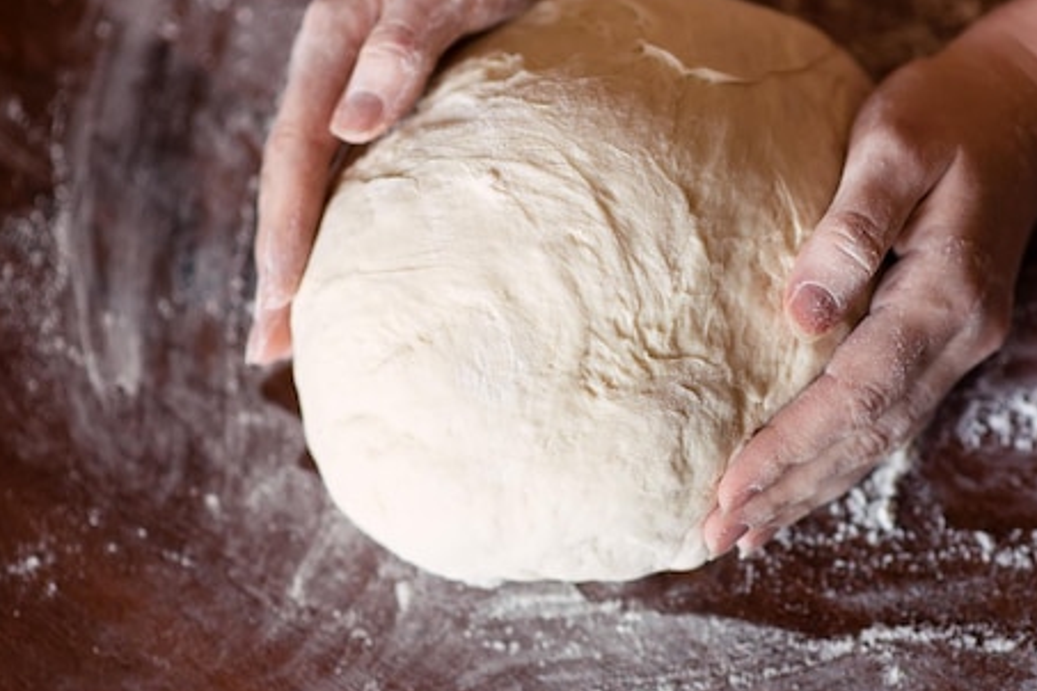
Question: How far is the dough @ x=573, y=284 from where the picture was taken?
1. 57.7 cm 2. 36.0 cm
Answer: 1. 57.7 cm

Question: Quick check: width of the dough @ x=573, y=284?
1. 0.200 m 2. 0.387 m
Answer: 1. 0.200 m

